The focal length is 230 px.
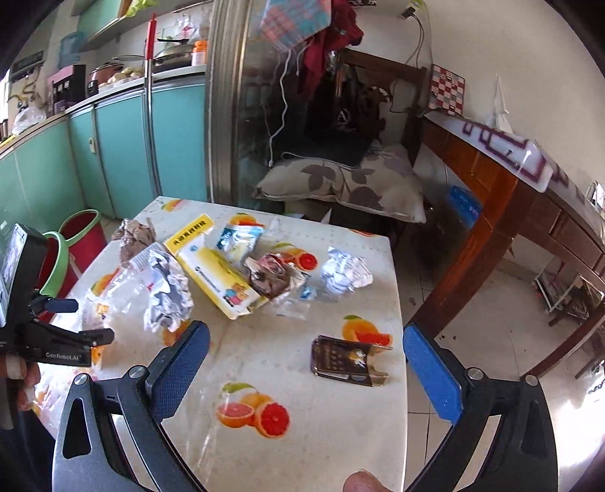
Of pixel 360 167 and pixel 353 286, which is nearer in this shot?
pixel 353 286

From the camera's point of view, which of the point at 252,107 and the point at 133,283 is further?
the point at 252,107

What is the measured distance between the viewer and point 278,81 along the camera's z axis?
54.4 centimetres

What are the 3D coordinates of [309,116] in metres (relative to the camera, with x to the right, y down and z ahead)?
(0.031, -0.636, 0.936)

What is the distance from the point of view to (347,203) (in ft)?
2.11

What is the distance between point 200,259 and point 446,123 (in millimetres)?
644

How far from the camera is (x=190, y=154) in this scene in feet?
2.30

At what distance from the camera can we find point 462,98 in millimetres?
699

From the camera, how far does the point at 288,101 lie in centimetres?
67.8

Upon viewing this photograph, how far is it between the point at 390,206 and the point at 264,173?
16.06 inches

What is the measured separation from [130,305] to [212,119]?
376 millimetres

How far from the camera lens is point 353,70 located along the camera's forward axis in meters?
0.78

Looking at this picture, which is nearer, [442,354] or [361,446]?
[442,354]

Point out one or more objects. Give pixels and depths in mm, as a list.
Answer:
- cushion (340, 184): 626 mm
- flattened dark packet (344, 360): 249 mm
- foil ball (344, 273): 283 mm
- brown wrapper (269, 276): 270 mm
- wooden desk (492, 178): 297 mm

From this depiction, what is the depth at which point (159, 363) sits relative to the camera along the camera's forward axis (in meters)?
0.07

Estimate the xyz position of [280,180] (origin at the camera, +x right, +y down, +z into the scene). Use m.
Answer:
(-0.065, -0.216, 0.651)

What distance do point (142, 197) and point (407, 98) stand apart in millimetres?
1309

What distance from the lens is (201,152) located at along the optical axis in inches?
27.10
